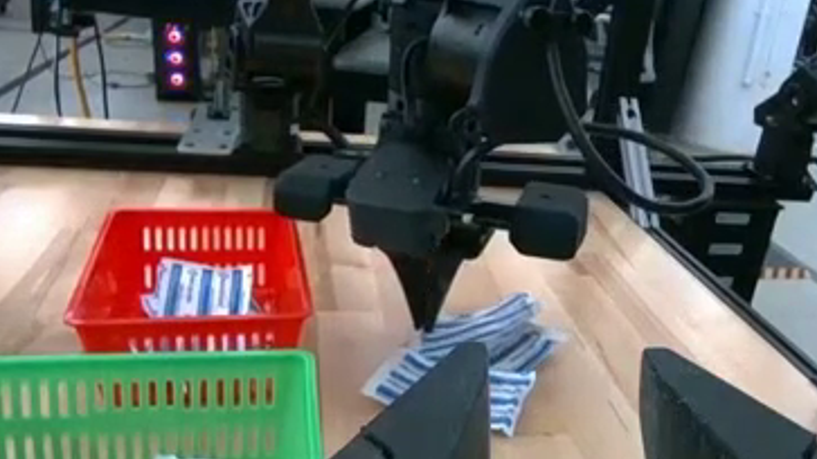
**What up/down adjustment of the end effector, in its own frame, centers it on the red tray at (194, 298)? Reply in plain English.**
It's 4.5 in down in the gripper's frame.

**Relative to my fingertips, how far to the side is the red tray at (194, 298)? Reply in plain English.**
That's 7.5 in to the left.

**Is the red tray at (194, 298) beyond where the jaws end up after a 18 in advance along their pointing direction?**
No.

